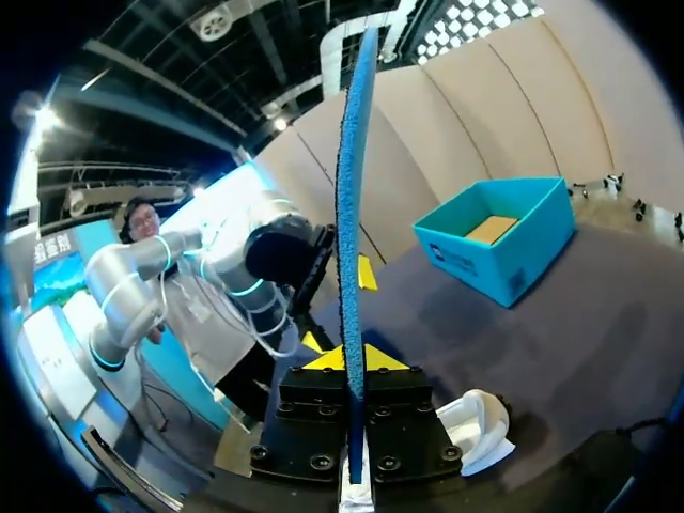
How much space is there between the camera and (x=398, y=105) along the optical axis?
1.49 metres

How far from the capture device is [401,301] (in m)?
0.62

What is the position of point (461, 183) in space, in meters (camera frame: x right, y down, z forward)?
(0.923, -0.707, 1.761)

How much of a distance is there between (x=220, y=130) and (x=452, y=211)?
6128mm

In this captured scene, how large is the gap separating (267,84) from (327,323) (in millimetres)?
5760

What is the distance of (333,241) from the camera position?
26.4cm

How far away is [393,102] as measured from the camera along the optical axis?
1.48 m

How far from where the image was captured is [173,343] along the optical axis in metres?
1.61

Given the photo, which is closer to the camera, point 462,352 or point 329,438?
point 329,438

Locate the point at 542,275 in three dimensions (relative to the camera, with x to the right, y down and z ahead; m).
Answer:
(0.385, 0.025, 0.351)

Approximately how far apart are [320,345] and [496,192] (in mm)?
673

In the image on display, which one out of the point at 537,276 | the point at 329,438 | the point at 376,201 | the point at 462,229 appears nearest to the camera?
the point at 329,438

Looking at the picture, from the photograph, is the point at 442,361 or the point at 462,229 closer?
the point at 442,361

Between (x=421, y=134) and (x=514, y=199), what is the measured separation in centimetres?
137.9

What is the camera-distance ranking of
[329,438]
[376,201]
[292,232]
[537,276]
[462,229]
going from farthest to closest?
[376,201]
[462,229]
[537,276]
[292,232]
[329,438]

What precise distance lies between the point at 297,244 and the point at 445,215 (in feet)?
1.80

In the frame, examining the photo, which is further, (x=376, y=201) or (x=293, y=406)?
(x=376, y=201)

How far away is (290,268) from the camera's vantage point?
11.17 inches

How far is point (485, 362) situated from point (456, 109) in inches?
87.19

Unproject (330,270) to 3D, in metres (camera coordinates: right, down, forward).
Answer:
(-0.228, 0.069, 1.950)

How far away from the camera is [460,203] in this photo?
2.198 feet

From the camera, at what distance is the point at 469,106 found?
1555mm

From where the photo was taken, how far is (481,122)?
5.256ft
